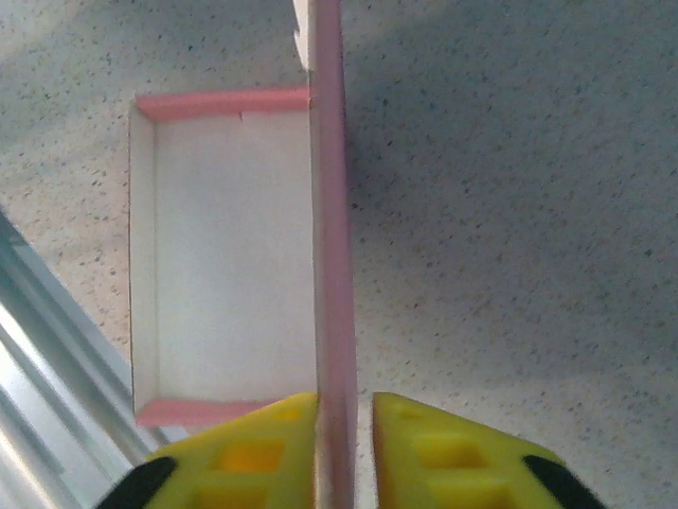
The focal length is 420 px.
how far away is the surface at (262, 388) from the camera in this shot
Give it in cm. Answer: 27 cm.
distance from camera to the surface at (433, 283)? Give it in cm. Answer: I'd say 26 cm.
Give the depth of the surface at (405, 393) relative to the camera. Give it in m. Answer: 0.26 m from the camera.
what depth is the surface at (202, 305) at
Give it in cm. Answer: The depth is 28 cm.
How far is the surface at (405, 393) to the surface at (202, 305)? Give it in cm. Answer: It's about 15 cm.
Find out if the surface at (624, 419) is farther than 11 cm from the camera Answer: yes
